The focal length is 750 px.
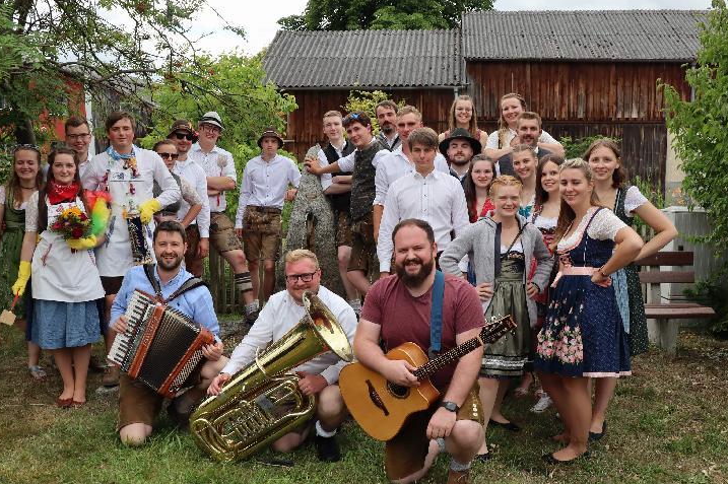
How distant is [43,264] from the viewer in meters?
6.06

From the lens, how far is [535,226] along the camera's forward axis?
5186 mm

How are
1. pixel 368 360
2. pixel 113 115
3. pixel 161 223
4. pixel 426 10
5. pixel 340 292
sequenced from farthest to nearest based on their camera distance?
pixel 426 10 → pixel 340 292 → pixel 113 115 → pixel 161 223 → pixel 368 360

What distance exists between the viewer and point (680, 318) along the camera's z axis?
7524mm

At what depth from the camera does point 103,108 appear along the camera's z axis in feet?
24.1

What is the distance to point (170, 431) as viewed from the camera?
5298mm

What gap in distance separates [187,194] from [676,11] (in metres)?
28.0

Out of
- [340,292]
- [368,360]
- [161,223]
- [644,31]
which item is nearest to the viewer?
[368,360]

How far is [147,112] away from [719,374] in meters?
6.17

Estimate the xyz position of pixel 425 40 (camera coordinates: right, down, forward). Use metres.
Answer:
(2.46, -8.01, 29.74)

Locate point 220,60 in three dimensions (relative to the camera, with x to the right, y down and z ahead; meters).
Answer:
(-3.00, -3.81, 15.71)

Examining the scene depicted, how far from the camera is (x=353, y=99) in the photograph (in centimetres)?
2333

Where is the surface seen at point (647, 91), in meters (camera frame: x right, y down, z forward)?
(9.86, -5.23, 26.10)

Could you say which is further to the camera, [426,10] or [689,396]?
[426,10]

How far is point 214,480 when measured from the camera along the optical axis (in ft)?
14.7

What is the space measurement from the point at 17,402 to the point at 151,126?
3133 millimetres

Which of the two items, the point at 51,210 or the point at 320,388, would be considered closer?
the point at 320,388

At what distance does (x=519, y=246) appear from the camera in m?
4.98

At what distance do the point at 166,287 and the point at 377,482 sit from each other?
6.80ft

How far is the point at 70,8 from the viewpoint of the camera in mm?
6989

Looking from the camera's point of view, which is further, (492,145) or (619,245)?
(492,145)

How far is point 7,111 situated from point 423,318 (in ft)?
14.3

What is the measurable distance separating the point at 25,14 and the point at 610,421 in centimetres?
618
